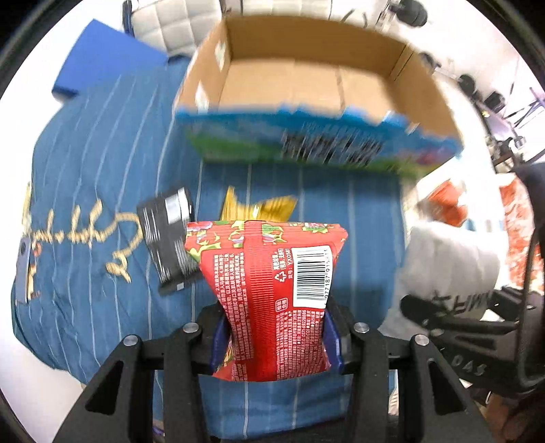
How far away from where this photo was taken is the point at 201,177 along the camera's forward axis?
0.269 meters

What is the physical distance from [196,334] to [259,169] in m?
0.231

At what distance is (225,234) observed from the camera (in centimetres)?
9.4

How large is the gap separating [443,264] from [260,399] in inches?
10.34

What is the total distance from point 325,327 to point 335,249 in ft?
0.119

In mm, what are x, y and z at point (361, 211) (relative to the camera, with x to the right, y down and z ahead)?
(119, -14, 263)

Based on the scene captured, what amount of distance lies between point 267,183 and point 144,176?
0.616ft

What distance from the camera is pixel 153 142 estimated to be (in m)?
0.283

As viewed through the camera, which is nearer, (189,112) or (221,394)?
(189,112)

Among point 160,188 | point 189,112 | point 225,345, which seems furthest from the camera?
point 160,188

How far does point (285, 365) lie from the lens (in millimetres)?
88

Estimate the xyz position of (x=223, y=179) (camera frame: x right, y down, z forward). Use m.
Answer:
(-0.064, -0.056, 0.268)

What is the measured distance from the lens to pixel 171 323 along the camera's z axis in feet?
0.743

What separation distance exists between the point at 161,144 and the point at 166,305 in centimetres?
23.8

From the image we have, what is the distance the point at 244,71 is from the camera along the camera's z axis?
0.318 m

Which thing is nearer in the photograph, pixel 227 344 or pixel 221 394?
pixel 227 344

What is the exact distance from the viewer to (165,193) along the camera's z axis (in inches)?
10.10

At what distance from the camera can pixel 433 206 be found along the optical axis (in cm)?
25.7

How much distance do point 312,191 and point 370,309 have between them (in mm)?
172

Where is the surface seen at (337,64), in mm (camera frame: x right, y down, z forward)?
(125, -309, 311)

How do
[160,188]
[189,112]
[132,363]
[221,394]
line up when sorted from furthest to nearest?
[160,188] → [221,394] → [189,112] → [132,363]

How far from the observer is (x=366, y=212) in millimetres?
262
